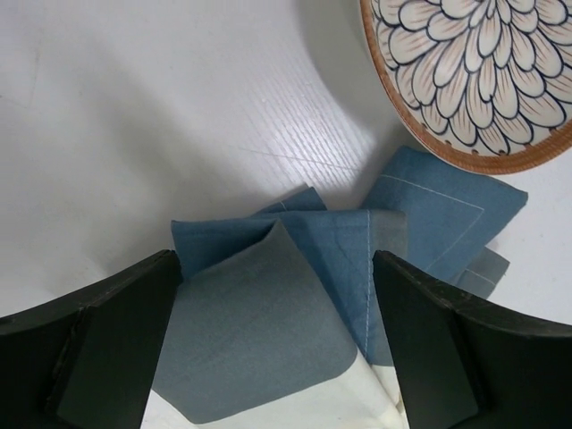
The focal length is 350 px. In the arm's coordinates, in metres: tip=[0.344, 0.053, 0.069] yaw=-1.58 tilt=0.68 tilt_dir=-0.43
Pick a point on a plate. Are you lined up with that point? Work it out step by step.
Plate: at (474, 72)
Going straight down, the gripper lands at: (274, 257)
Offset right in the image ≈ 0.139 m
Offset up in the image ≈ 0.084 m
Image right, in the arm's axes = (cos(yaw), sin(yaw)) = (cos(-1.58), sin(-1.58)) = (-0.009, -1.000)
Image up, in the arm's axes = (-sin(yaw), cos(yaw)) = (1.000, -0.009)
Move = offset right · image right + offset up · image up = 0.139 · (-0.009, -1.000) + 0.084 · (1.000, -0.009) = (0.083, -0.140) m
Goal = tip + move = (0.344, 0.053) + (0.083, -0.140) = (0.427, -0.087) m
Distance to move = √(0.083² + (-0.140)²) = 0.163 m
Lined up (within 0.02 m)? 0.163 ≥ 0.02, so no
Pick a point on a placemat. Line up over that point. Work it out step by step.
Placemat: at (269, 313)
Going straight down, the gripper lands at: (274, 257)
Offset right in the image ≈ -0.004 m
Offset up in the image ≈ -0.024 m
Image right, in the arm's axes = (cos(yaw), sin(yaw)) = (cos(-1.58), sin(-1.58)) = (-0.009, -1.000)
Image up, in the arm's axes = (-sin(yaw), cos(yaw)) = (1.000, -0.009)
Move = offset right · image right + offset up · image up = -0.004 · (-0.009, -1.000) + (-0.024) · (1.000, -0.009) = (-0.024, 0.004) m
Goal = tip + move = (0.344, 0.053) + (-0.024, 0.004) = (0.320, 0.057) m
Distance to move = √((-0.024)² + 0.004²) = 0.024 m
Already lined up (within 0.02 m)? 0.024 ≥ 0.02, so no
